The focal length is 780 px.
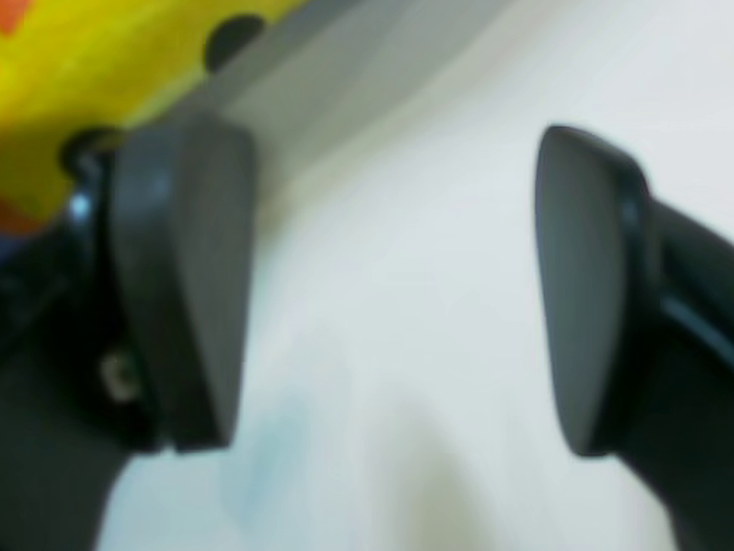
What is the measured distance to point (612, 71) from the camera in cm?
17.4

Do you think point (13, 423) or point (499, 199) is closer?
point (13, 423)

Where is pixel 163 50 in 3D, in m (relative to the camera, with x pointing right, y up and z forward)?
(-0.035, 0.039, 0.135)

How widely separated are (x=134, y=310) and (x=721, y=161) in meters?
0.140

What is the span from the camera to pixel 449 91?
0.575ft

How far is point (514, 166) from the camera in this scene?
0.173 m

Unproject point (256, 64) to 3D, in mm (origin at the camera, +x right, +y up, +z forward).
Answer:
(-25, 49, 178)

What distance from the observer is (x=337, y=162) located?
0.576 ft

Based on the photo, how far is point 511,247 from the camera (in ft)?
0.566

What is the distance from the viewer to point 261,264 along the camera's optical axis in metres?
0.175

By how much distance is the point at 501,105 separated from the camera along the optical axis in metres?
0.174

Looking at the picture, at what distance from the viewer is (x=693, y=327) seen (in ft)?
0.245

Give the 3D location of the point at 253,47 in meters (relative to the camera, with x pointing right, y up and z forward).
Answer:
(-0.026, 0.053, 0.178)

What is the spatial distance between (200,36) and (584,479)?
0.120m

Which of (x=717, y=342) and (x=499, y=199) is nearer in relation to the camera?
(x=717, y=342)

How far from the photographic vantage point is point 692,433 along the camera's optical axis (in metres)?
0.077

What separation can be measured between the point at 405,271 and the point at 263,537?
65 mm

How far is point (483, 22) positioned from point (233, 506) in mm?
122

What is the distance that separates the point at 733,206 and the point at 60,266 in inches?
5.69

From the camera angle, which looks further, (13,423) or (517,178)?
(517,178)
